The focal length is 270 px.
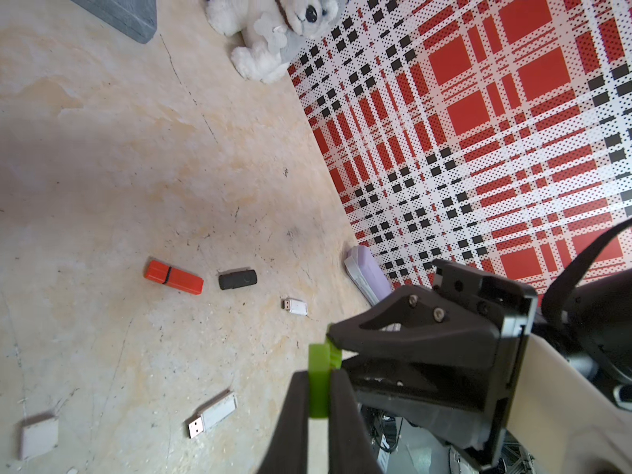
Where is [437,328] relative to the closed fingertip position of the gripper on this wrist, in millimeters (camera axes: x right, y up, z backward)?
(62, 5, -42)

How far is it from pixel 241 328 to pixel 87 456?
0.160m

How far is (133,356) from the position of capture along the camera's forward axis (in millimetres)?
230

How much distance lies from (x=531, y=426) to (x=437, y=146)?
624 mm

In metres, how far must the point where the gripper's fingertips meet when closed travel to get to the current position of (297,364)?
0.321

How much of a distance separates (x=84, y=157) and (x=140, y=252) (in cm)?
9.3

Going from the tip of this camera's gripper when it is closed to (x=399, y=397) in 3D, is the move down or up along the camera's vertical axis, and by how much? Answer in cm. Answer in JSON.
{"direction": "down", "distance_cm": 2.6}

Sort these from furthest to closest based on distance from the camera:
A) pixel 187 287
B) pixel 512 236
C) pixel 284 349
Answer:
pixel 512 236 > pixel 284 349 > pixel 187 287

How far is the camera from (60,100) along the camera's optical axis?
23.7 centimetres

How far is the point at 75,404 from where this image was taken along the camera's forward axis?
0.635 ft

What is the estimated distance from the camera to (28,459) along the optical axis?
16.9 cm

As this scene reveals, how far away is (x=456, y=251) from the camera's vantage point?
0.702 m

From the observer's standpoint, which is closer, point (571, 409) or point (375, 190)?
point (571, 409)

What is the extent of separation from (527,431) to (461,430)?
32 mm

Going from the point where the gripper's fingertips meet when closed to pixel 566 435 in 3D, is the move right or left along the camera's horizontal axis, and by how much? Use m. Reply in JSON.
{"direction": "right", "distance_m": 0.105}

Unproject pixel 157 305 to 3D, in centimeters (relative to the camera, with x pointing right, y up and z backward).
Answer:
(-15.2, -6.2, -25.6)

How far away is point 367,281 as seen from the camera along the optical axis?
60.1cm

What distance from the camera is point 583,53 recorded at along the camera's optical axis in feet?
1.648

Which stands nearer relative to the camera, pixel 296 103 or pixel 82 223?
pixel 82 223

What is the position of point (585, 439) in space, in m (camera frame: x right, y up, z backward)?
(0.097, -0.068, -0.095)

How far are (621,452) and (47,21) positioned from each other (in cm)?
45.9

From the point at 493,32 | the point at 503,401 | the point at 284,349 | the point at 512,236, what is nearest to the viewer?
the point at 503,401

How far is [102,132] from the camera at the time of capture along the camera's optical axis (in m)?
0.259

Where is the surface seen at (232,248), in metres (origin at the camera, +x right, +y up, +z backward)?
(-0.110, -0.014, -0.353)

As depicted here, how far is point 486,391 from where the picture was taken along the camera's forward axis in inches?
5.41

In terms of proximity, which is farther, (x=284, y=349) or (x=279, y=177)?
(x=279, y=177)

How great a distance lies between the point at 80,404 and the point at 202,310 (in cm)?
11.5
